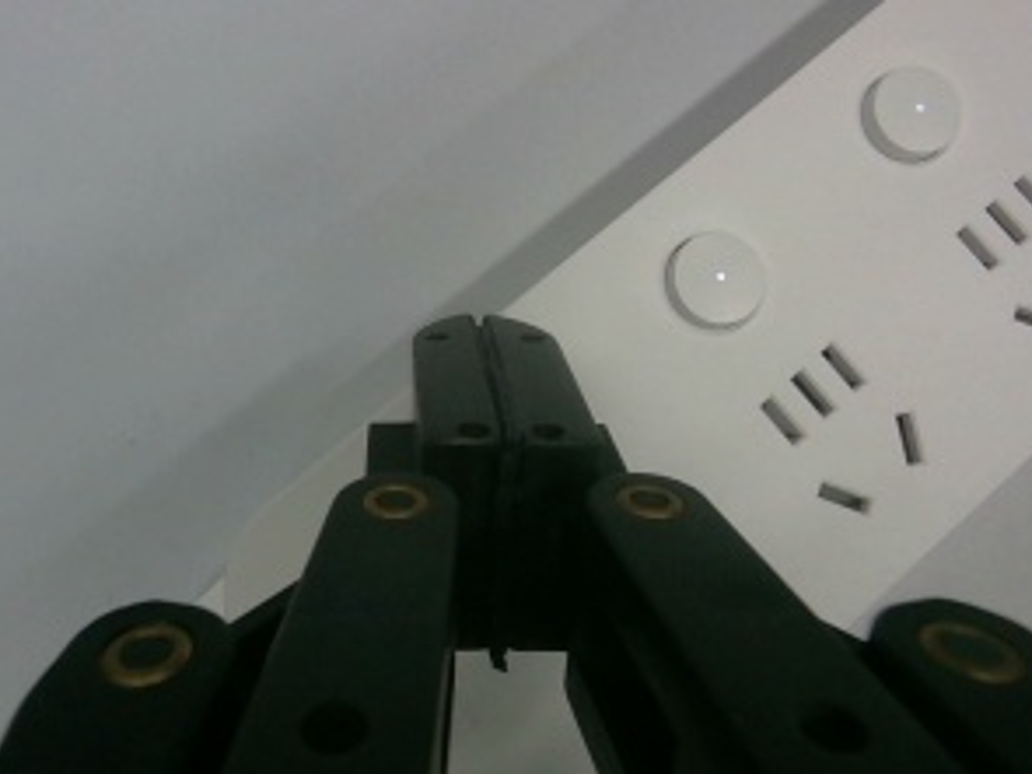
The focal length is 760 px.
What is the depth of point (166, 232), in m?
0.147
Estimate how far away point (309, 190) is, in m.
0.148
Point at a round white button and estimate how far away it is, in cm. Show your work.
Position in the image: (914, 110)
Opposite edges: (878, 80), (942, 144)
Size in the image = √((942 - 878)² + (144 - 80)²) = 91 px
Real size ≈ 1.4 cm
Distance from the camera = focal length · real size / size in the image = 760 · 1.4 / 91 = 11.7 cm
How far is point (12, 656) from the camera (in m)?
0.135
